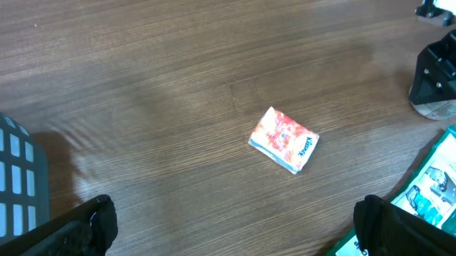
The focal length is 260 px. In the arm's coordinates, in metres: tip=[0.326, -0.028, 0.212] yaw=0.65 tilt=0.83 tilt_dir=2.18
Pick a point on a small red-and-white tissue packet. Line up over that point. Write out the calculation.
Small red-and-white tissue packet: pixel (283, 139)
Spot straight below the gripper: (229, 214)
Offset right in the image: about 0.065 m
Offset up in the image: about 0.087 m
Image right, in the arm's axes = (cos(yaw), sin(yaw)) = (cos(0.65), sin(0.65)) = (0.796, 0.605)
Image up, in the arm's axes = (-sin(yaw), cos(yaw)) = (-0.605, 0.796)
Move = offset right * image right + offset up * image up = 0.065 * (0.796, 0.605) + 0.087 * (-0.605, 0.796) = (-0.001, 0.109) m
New position = tip + move = (0.326, -0.028) + (-0.001, 0.109) = (0.325, 0.081) m
Distance to move = sqrt((-0.001)^2 + 0.109^2) = 0.109 m
Lined up to begin with (within 0.02 m)? 0.109 >= 0.02, so no
